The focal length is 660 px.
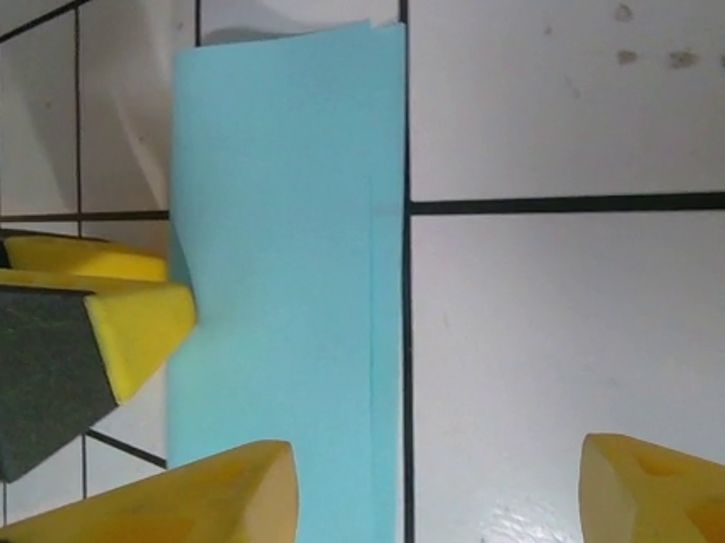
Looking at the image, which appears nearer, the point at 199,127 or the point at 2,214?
the point at 199,127

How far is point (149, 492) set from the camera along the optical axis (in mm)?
79

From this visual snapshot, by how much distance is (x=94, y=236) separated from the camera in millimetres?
309

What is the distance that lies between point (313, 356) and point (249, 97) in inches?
3.55

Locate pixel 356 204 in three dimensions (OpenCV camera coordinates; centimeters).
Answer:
(-0.1, -2.0, 19.4)

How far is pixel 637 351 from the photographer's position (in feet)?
0.457

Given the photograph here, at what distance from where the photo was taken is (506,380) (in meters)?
0.163

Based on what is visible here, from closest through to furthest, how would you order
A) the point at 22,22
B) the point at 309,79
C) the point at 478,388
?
the point at 478,388
the point at 309,79
the point at 22,22

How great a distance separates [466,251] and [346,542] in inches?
3.95

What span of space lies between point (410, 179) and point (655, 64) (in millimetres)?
72

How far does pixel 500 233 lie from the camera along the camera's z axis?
0.161 metres

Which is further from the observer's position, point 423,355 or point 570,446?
point 423,355

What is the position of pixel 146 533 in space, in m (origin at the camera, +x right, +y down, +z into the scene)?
(-0.024, 0.029, 0.076)

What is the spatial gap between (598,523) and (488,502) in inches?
3.53

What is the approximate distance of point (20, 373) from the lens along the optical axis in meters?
0.192

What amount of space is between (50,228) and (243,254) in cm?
15.7

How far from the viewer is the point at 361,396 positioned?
0.198m

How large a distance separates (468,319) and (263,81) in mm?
110

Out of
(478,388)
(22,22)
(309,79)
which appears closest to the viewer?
(478,388)

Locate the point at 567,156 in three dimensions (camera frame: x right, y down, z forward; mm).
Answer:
(47, -26, 147)

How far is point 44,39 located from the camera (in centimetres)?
33.6

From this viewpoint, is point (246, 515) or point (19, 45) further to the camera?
point (19, 45)

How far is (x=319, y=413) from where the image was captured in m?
0.211
